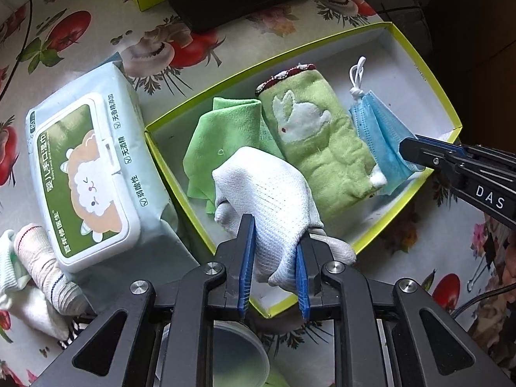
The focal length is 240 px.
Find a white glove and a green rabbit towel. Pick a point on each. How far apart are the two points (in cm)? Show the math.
White glove: pixel (273, 196), depth ≈ 10.8 cm
Green rabbit towel: pixel (316, 137), depth ≈ 16.6 cm
Difference across the image ≈ 4.5 cm
Depth difference = 16.6 − 10.8 = 5.8 cm
Distance = √(difference across the image² + depth difference²) = √(4.5² + 5.8²) = 7.3 cm
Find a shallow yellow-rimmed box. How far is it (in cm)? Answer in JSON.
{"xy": [403, 78], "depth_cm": 24.4}
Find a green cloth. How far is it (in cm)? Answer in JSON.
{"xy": [226, 141], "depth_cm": 15.3}
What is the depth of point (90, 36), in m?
0.182
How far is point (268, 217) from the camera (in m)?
0.106
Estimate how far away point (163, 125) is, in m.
0.152
